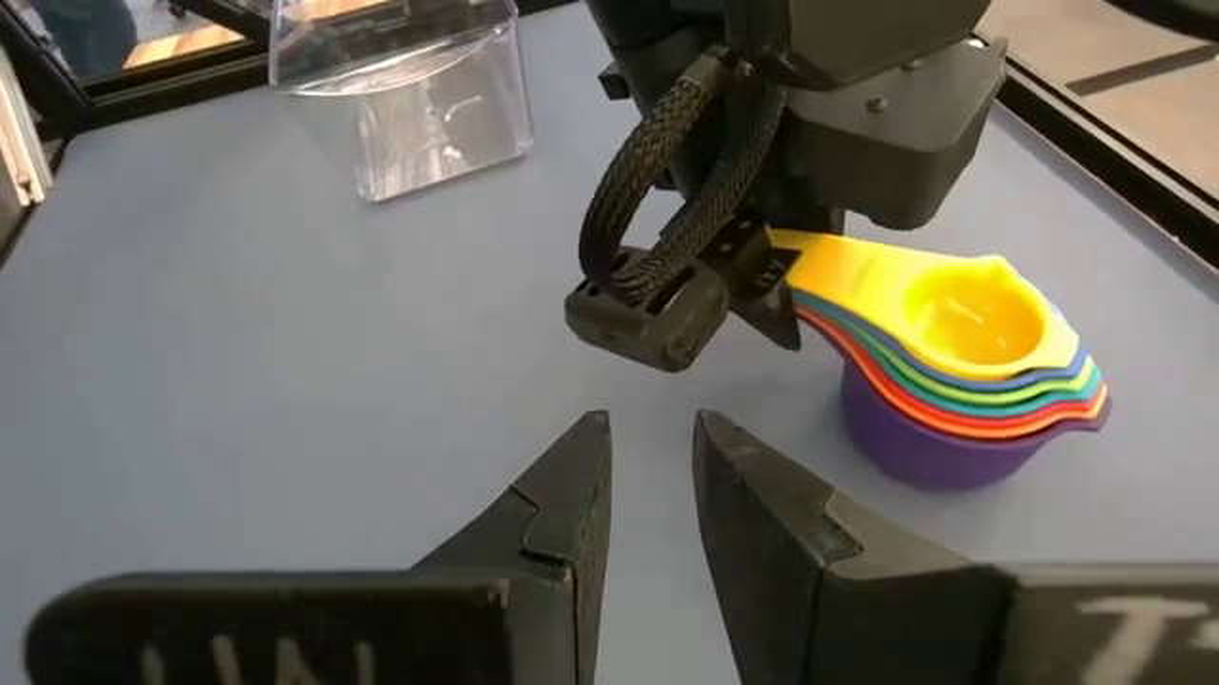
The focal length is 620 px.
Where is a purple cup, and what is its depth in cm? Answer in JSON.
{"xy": [934, 459], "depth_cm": 24.0}
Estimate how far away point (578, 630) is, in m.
0.061
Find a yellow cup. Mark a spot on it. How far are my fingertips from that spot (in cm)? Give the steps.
Where the fingertips would meet: at (662, 452), depth ≈ 10.9 cm
Yellow cup: at (966, 314), depth ≈ 24.0 cm
Ahead = object depth - fingertip depth = 24.0 - 10.9 = 13.1 cm
Right of the fingertips ≈ 13.2 cm
Down from the fingertips ≈ -3.1 cm
Straight-line distance = sqrt(ahead^2 + right^2 + down^2) = sqrt(13.1^2 + 13.2^2 + (-3.1)^2) = 18.9 cm
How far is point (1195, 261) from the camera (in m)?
0.309
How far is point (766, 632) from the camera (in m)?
0.074
